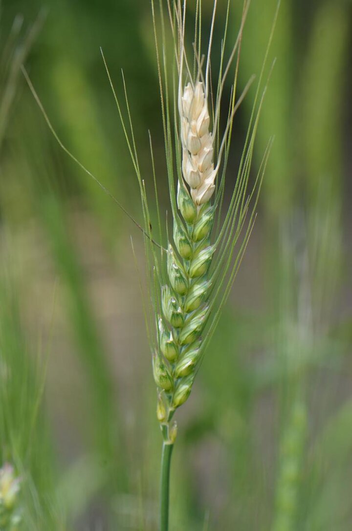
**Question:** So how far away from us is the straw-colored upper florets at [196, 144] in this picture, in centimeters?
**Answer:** About 21 centimeters.

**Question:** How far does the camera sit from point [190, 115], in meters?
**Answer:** About 0.21 meters.

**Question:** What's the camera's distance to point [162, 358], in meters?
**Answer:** About 0.22 meters.

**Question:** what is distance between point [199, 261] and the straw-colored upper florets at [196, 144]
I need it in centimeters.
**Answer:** About 3 centimeters.

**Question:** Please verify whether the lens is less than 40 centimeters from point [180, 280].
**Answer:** Yes.

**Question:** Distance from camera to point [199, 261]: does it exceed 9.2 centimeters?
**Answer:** Yes.

